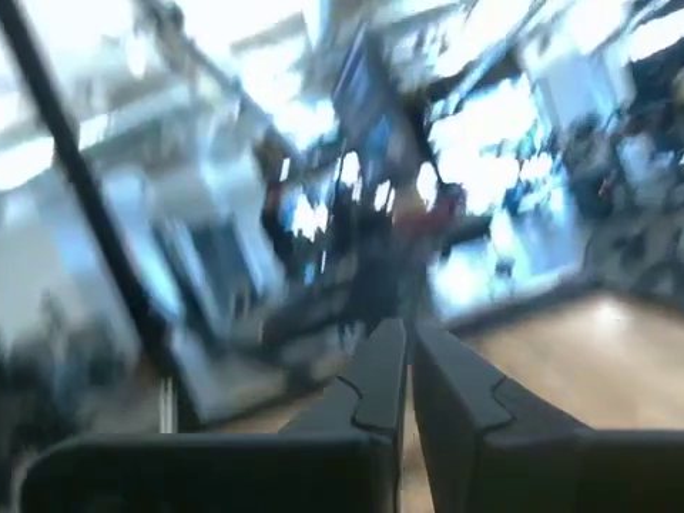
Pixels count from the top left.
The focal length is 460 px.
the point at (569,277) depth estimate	2.6 feet
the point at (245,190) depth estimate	13.2 feet
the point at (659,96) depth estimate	12.8 feet
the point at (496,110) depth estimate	12.2 feet
